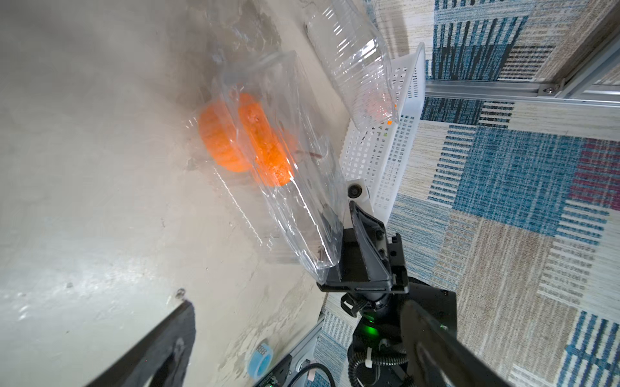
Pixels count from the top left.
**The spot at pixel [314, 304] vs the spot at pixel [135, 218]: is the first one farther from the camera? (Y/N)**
Y.

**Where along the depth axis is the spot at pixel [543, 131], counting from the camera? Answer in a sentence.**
The image puts the spot at pixel [543, 131] at a depth of 49.6 centimeters.

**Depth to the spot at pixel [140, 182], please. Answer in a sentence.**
The camera is separated from the spot at pixel [140, 182] by 17.0 centimeters.

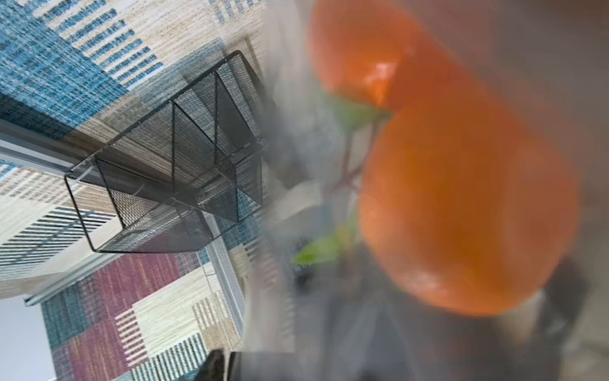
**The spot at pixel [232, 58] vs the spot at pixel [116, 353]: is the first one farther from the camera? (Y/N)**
N.

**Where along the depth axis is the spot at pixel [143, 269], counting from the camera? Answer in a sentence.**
The image puts the spot at pixel [143, 269] at a depth of 79.2 centimeters.

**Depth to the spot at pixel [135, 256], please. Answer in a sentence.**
The camera is separated from the spot at pixel [135, 256] by 80.0 centimeters.

